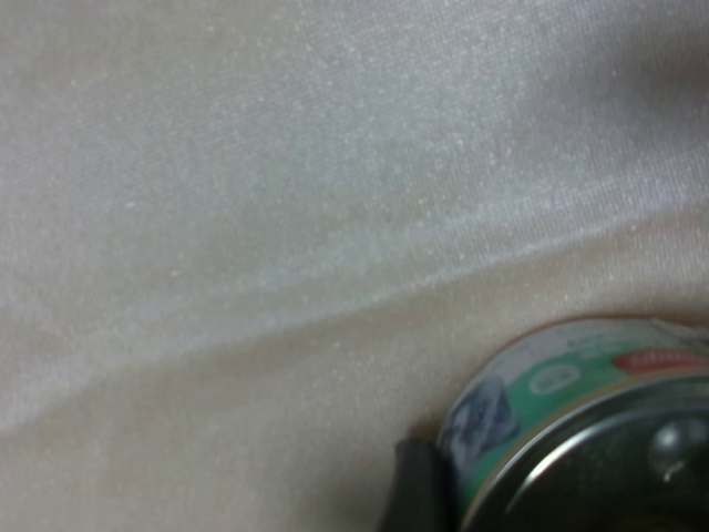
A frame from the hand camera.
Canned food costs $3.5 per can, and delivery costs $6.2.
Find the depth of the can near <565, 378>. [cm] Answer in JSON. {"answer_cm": 10.8}
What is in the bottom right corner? A metal can
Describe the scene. A close, slightly blurry view shows a pale, shiny fabric with soft folds. A metal can with a green, white and red label is partly in view at the lower right, with a dark gripper finger beside it.
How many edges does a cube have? A cube has 12 edges.
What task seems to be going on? Grasping a can
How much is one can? $3.5
